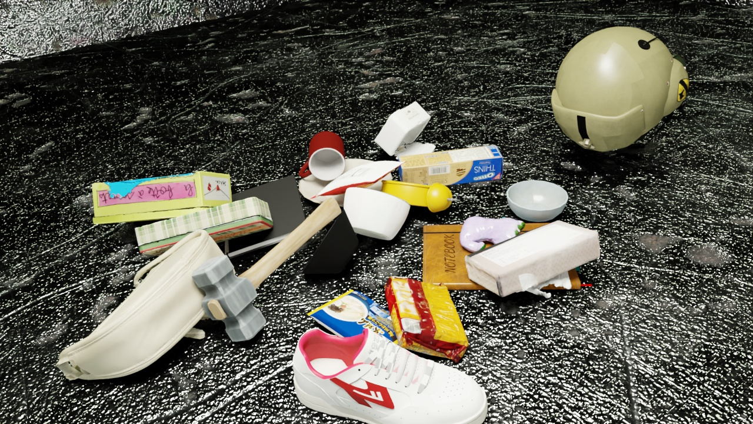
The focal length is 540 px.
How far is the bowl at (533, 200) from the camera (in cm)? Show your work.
Opposite edges: (506, 197), (568, 197)
True span ≈ 11.2 cm
Span in pixels = 568 - 506 = 62 px
Depth = focal length × true span / span in pixels = 540 × 11.2 / 62 = 97.5 cm
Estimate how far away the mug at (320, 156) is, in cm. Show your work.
Opposite edges: (323, 131), (322, 180)
True span ≈ 10.2 cm
Span in pixels = √((323 - 322)² + (180 - 131)²) = 49 px
Depth = focal length × true span / span in pixels = 540 × 10.2 / 49 = 112.4 cm
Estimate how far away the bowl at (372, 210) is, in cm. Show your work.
Opposite edges: (343, 205), (405, 220)
True span ≈ 11.0 cm
Span in pixels = √((405 - 343)² + (220 - 205)²) = 64 px
Depth = focal length × true span / span in pixels = 540 × 11.0 / 64 = 92.8 cm
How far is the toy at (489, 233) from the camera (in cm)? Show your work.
Opposite edges: (461, 244), (523, 221)
True span ≈ 10.9 cm
Span in pixels = √((523 - 461)² + (244 - 221)²) = 66 px
Depth = focal length × true span / span in pixels = 540 × 10.9 / 66 = 89.2 cm
